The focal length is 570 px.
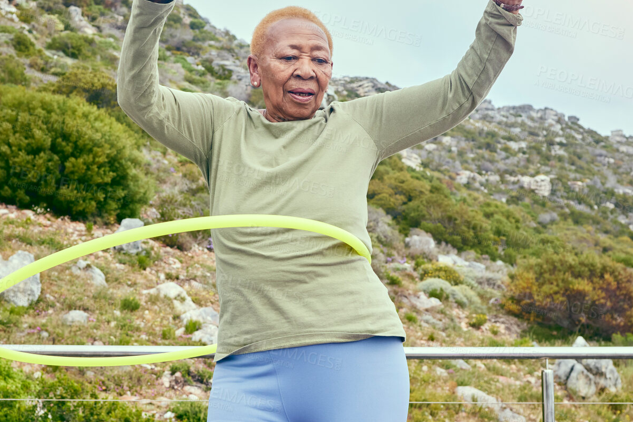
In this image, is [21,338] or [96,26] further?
[96,26]

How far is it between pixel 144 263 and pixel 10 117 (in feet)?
11.6

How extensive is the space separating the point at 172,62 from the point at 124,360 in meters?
21.6

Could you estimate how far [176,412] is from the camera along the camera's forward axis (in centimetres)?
501

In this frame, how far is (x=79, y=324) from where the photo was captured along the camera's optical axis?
6507mm

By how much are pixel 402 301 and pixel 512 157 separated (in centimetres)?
1870

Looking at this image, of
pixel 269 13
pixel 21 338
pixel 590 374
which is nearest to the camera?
pixel 269 13

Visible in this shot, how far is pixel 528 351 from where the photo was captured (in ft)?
9.18

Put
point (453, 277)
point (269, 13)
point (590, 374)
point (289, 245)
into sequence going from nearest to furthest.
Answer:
point (289, 245), point (269, 13), point (590, 374), point (453, 277)

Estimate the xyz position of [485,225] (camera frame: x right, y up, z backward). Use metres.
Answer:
(4.36, -0.35, -15.17)

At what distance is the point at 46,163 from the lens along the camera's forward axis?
8.88m

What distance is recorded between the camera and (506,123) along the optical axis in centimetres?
3505

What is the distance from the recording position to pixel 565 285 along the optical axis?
10.5 m

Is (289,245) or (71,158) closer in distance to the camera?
(289,245)

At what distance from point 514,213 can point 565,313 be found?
7.94 metres

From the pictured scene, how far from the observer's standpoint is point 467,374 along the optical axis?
303 inches

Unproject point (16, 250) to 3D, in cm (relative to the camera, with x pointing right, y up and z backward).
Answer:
(-408, -54, -752)

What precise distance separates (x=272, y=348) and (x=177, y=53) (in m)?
25.8

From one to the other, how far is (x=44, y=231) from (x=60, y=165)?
4.31 ft

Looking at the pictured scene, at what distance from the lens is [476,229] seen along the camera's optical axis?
14.8 metres

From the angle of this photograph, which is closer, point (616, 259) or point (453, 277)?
point (453, 277)

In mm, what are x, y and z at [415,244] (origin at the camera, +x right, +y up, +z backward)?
(2158, -721, -12744)

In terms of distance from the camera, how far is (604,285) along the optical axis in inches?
418
